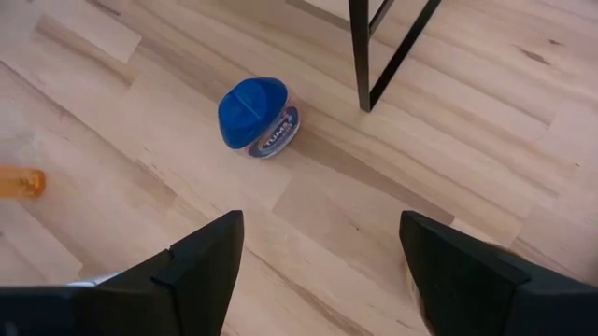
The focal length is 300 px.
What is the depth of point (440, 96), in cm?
29.5
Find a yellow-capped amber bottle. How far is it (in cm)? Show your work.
Position in the image: (21, 180)
Opposite edges: (22, 168), (22, 197)
Span in the image = 197 - 168 = 29 px
Actual span ~ 3.6 cm
Distance = focal length * actual span / span in the image = 300 * 3.6 / 29 = 37.2 cm
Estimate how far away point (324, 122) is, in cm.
31.9
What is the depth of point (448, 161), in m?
0.286
